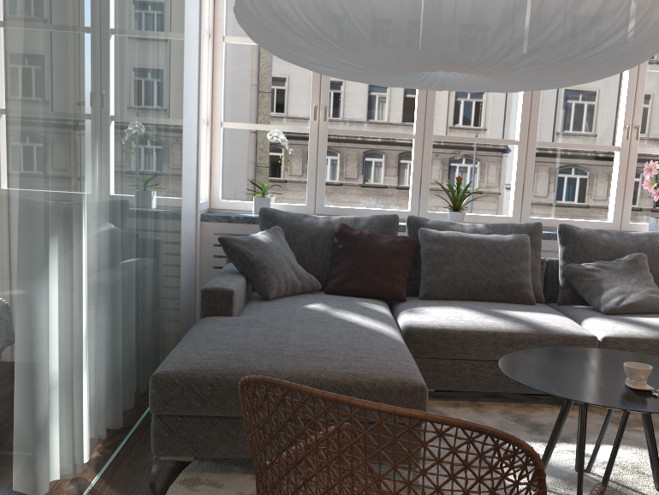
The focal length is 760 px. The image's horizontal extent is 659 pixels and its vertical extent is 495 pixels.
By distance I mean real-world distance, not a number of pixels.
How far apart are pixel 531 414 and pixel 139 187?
208 centimetres

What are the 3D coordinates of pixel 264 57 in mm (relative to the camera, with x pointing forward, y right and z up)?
(60869, -5080, 14782)

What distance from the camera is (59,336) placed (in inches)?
88.4

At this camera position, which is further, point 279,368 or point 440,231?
point 440,231

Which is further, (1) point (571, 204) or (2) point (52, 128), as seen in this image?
(1) point (571, 204)

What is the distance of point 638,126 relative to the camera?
4.94m

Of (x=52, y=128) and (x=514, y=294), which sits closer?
(x=52, y=128)

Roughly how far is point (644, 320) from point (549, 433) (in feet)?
3.20

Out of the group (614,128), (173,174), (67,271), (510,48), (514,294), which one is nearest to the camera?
(510,48)

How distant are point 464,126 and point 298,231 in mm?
54913

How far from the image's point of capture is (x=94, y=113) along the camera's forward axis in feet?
8.29

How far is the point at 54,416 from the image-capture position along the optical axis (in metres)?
2.22

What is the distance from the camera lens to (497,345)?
11.7 ft

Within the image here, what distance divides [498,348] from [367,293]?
0.86 metres

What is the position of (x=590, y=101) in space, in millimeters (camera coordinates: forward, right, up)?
(51894, 17861, 9978)

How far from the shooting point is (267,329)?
126 inches

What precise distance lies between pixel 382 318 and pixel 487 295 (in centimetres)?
84

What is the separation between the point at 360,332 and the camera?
10.6ft

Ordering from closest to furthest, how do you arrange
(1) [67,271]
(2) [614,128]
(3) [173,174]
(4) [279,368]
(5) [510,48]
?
(5) [510,48] < (1) [67,271] < (4) [279,368] < (3) [173,174] < (2) [614,128]

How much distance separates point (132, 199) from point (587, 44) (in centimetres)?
179

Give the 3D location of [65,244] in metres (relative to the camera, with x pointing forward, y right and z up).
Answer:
(2.28, -0.78, 0.01)

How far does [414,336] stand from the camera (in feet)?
11.7

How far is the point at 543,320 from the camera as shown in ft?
12.4
